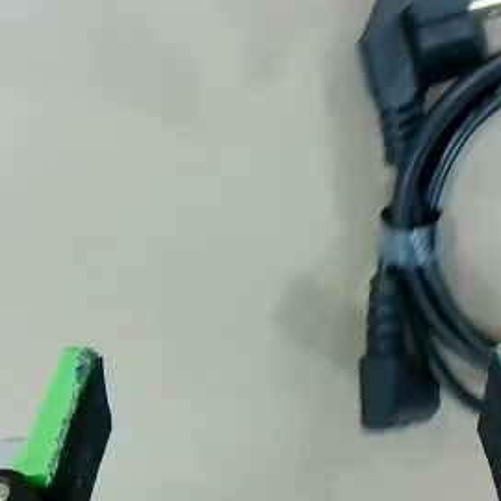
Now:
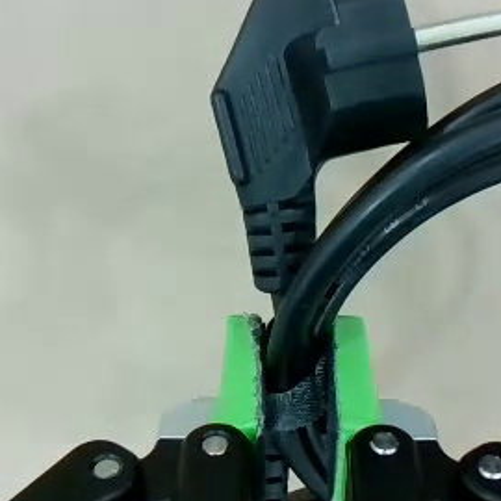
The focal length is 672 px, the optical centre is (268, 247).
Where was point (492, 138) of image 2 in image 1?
moved
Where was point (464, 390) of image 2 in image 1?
[196, 167]
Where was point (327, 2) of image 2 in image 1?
moved
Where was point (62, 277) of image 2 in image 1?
out of view
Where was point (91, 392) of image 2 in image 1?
out of view
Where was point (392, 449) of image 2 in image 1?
on the gripper
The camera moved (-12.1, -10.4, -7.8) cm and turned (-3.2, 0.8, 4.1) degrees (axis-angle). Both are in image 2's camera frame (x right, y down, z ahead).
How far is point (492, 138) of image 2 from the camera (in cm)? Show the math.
Same point in image 1: it moved, so can't triangulate
Depth by eye ≈ 11.8 cm
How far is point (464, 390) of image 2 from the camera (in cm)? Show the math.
Same point in image 1: (196, 167)
Lens distortion: too large to triangulate
Depth by eye ≈ 30.0 cm
